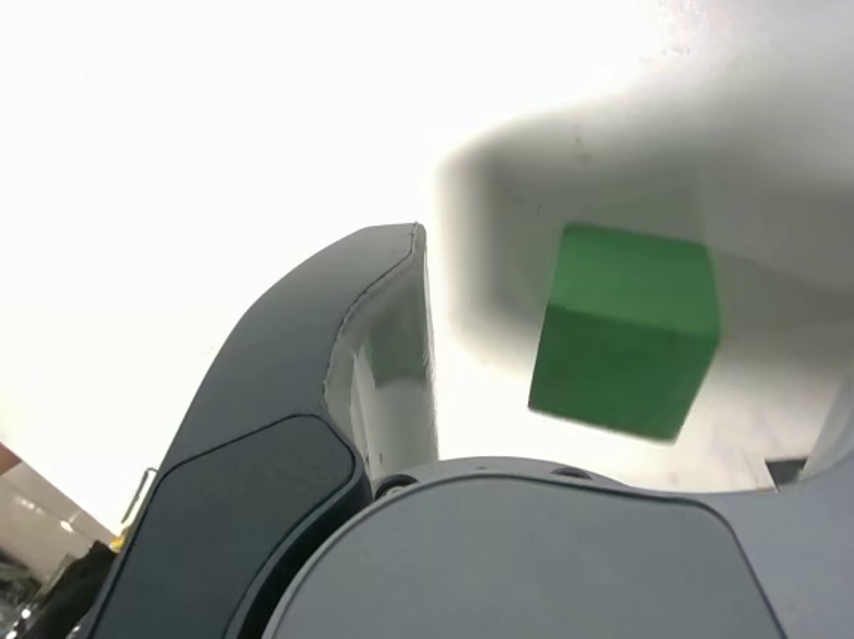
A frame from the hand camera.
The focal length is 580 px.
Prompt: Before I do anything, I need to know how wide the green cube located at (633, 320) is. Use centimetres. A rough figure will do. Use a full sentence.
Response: The physical width of the green cube located at (633, 320) comes out to 4 centimetres.

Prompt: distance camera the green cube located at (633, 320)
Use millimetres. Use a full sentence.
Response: From where the picture was taken, the green cube located at (633, 320) is about 136 millimetres away.

